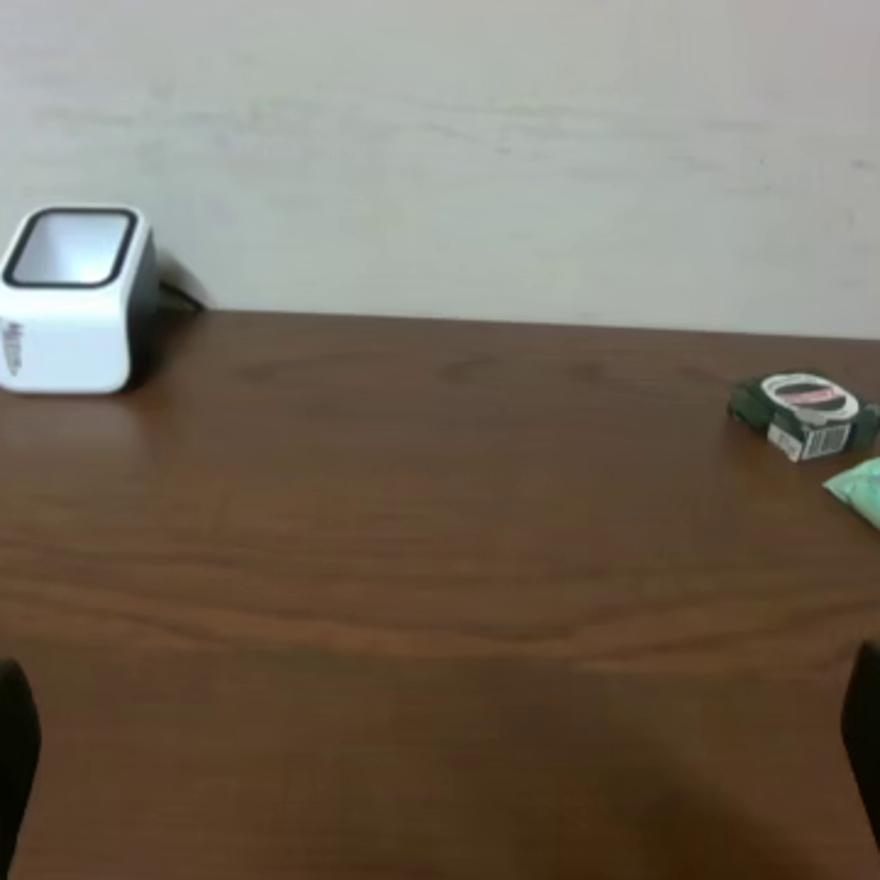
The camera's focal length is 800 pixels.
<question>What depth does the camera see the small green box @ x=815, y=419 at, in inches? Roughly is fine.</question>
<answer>18</answer>
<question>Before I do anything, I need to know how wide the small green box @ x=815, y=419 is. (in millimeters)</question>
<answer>78</answer>
